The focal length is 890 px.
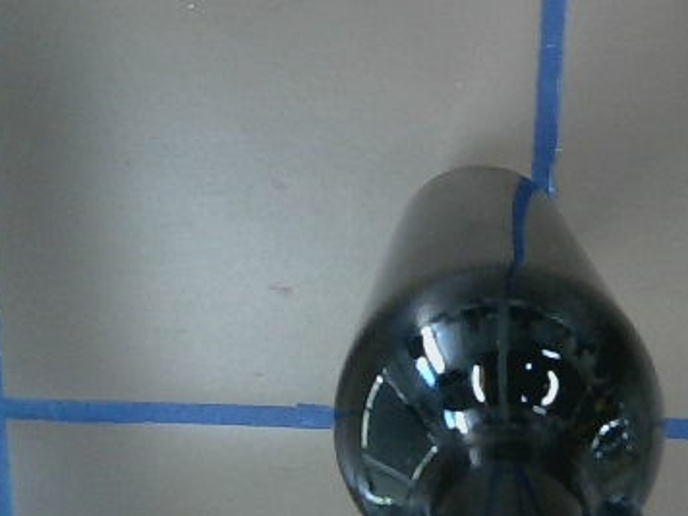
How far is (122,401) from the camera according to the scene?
0.424 m

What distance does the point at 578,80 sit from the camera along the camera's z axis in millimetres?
356

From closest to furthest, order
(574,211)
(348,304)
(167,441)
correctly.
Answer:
1. (574,211)
2. (348,304)
3. (167,441)

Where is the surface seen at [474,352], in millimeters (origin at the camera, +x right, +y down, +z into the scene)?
(26, 19, 180)

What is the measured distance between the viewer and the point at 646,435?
184 mm

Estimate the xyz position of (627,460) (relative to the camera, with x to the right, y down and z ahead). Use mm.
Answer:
(58, 42, 180)

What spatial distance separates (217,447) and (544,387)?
27.2 centimetres

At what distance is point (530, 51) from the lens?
357mm

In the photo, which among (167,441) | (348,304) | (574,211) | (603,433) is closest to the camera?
(603,433)

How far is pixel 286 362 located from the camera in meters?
0.407

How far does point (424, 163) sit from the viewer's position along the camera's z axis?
0.375 meters

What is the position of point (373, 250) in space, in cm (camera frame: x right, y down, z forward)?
(1.3, -0.3, 38.8)

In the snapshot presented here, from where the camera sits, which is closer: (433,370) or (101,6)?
(433,370)

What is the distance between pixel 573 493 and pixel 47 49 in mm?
314

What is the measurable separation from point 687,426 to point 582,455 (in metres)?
0.242

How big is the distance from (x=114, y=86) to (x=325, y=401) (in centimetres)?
16.4

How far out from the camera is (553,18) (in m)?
0.352

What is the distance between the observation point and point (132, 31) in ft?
1.249

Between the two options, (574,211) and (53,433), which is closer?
(574,211)

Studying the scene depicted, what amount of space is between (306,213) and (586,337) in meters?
0.219

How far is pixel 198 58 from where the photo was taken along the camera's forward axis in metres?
0.379

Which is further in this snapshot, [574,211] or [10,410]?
[10,410]

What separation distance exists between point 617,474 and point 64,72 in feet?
0.983
